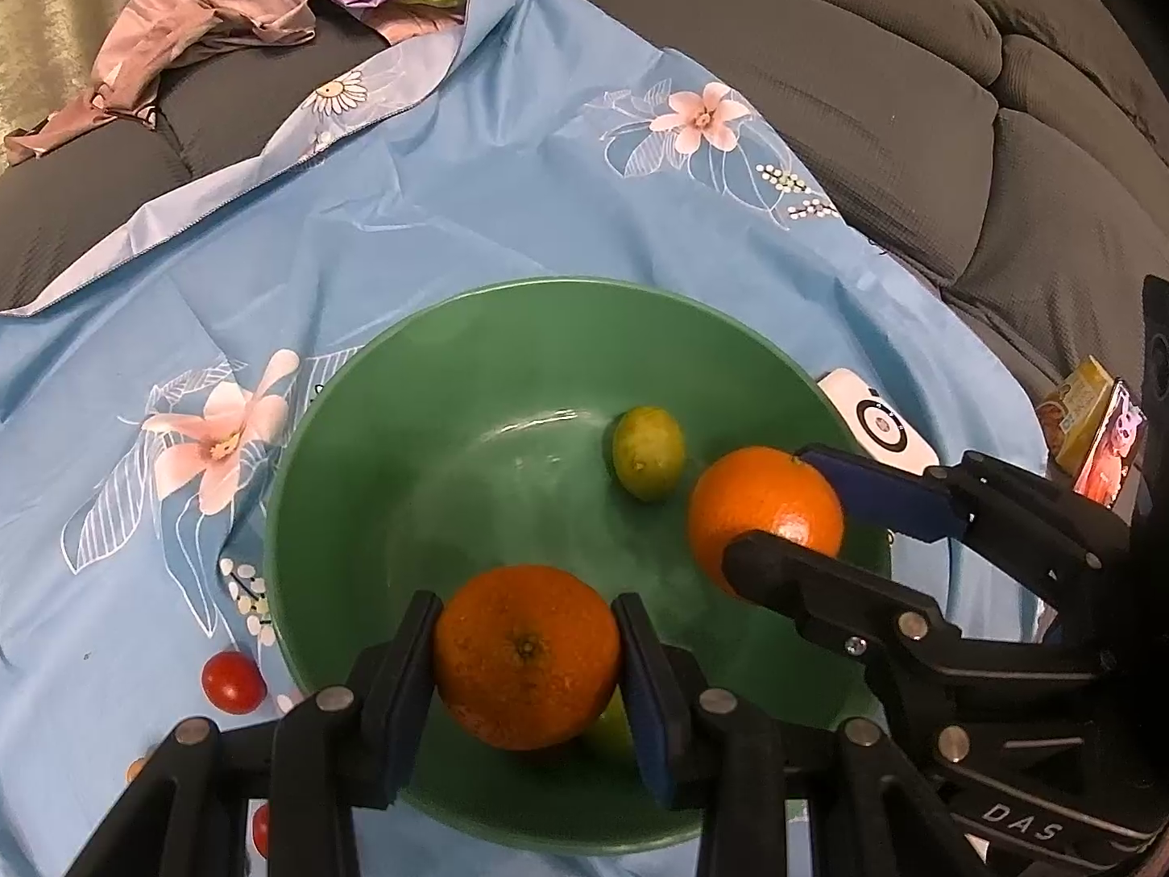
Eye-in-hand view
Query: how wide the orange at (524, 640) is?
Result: 1.5in
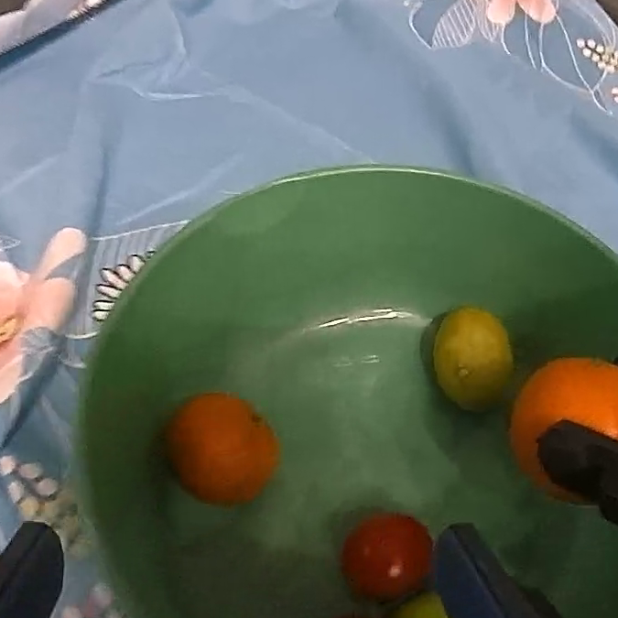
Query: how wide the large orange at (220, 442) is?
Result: 1.6in
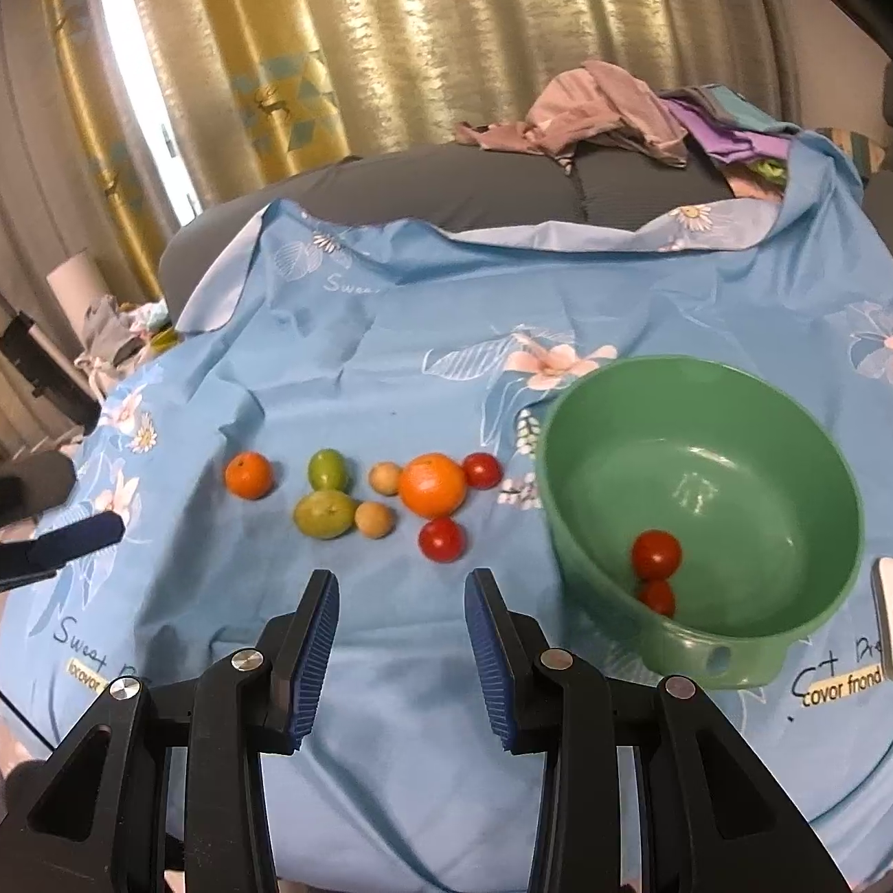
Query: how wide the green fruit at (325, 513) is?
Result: 1.8in
